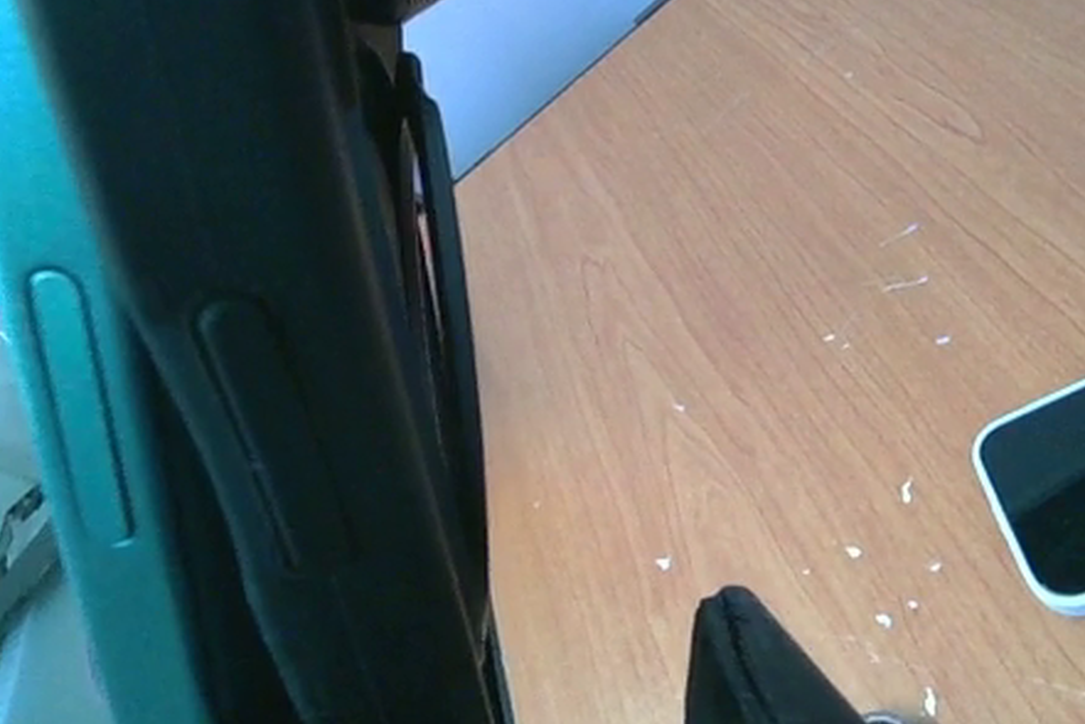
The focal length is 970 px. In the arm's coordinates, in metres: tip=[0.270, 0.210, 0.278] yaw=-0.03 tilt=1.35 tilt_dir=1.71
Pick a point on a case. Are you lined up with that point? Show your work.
Case: pixel (262, 323)
Where the gripper would land if lowered straight down: below the picture
Error right in the picture ≈ 0.018 m
Error up in the picture ≈ -0.010 m (measured in the arm's xy plane; from this camera angle, the point appears above the landing spot)
Picture right, in the arm's axes = (cos(yaw), sin(yaw)) = (cos(-0.03), sin(-0.03)) = (1.000, -0.030)
Picture up, in the arm's axes = (-sin(yaw), cos(yaw)) = (0.030, 1.000)
Move = error right × picture right + error up × picture up = 0.018 × (1.000, -0.030) + (-0.010) × (0.030, 1.000) = (0.018, -0.011) m
Goal = tip + move = (0.270, 0.210) + (0.018, -0.011) = (0.288, 0.199) m
Length of the move = √(0.018² + (-0.011)²) = 0.021 m
Lined up (within 0.02 m)? 0.021 ≥ 0.02, so no
